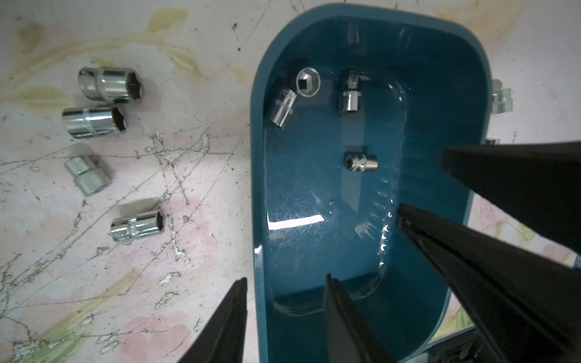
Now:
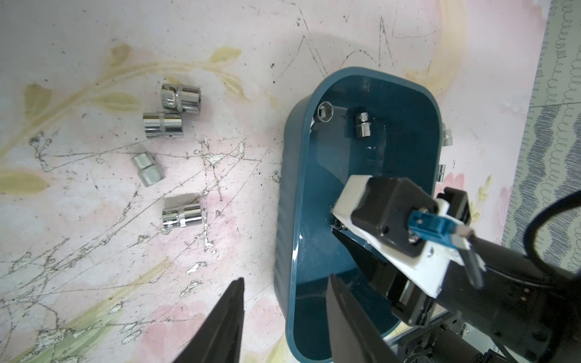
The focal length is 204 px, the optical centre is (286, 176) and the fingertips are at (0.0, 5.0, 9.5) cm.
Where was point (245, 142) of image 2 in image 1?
[209, 132]
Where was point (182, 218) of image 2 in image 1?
[133, 230]
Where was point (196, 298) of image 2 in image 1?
[174, 309]
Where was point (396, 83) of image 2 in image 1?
[408, 23]
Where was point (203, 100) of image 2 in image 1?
[146, 84]
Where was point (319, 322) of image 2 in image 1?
[310, 339]
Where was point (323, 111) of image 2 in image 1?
[310, 82]
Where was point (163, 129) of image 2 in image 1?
[89, 126]
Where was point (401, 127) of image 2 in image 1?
[427, 91]
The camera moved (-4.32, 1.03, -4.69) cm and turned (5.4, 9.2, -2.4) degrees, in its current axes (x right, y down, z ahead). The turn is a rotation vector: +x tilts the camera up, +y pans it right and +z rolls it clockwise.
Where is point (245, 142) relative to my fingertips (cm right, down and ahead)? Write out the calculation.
Match in image 1: (209, 132)
Lens distortion: small
With the camera's turn undone = (209, 132) rotated by (-5.4, -9.2, 2.4) degrees = (172, 145)
Disparity in x = 172 − 245 = -73 px
Pixels from centre = 172 − 286 = -114 px
Depth = (focal length × move right − pixels from centre × move ahead) / disparity = (204 × (-4.32) − (-114) × (-4.69)) / (-73) = (-881.28 − 534.66) / (-73) = -1415.94 / (-73) = 19.4 cm
Right of the camera ≈ -3.9 cm
Down from the camera ≈ -3.1 cm
From the fingertips = (right, down, depth) − fingertips = (-3.9, -3.1, 19.4) − (0.0, 5.0, 9.5) = (-3.9, -8.1, 9.9) cm
Between the fingers? no
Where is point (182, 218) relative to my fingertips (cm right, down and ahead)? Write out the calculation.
Match in image 1: (133, 230)
Lens distortion: small
With the camera's turn undone = (133, 230) rotated by (-5.4, -9.2, 2.4) degrees = (65, 253)
Disparity in x = 65 − 182 = -117 px
Pixels from centre = 65 − 286 = -221 px
Depth = (focal length × move right − pixels from centre × move ahead) / disparity = (204 × (-4.32) − (-221) × (-4.69)) / (-117) = (-881.28 − 1036.49) / (-117) = -1917.77 / (-117) = 16.4 cm
Right of the camera ≈ -8.4 cm
Down from the camera ≈ 3.2 cm
From the fingertips = (right, down, depth) − fingertips = (-8.4, 3.2, 16.4) − (0.0, 5.0, 9.5) = (-8.4, -1.8, 6.9) cm
Between the fingers? no
